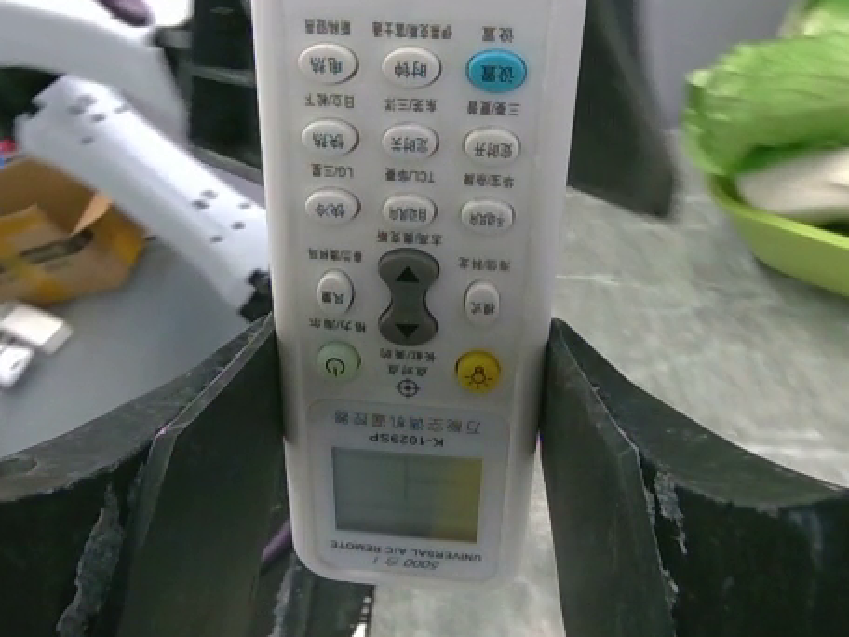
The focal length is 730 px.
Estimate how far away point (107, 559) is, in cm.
6.9
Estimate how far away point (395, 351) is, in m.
0.127
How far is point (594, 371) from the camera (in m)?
0.110
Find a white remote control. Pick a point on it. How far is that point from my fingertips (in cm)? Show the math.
Where the fingertips would meet: pixel (411, 334), depth ~ 14.9 cm
White remote control: pixel (417, 41), depth ~ 10.7 cm
Ahead = object depth - fingertip depth = 10.7 - 14.9 = -4.2 cm
Right of the fingertips ~ 0.2 cm
Down from the fingertips ~ -4.8 cm
Straight-line distance = sqrt(ahead**2 + right**2 + down**2) = sqrt((-4.2)**2 + 0.2**2 + (-4.8)**2) = 6.4 cm
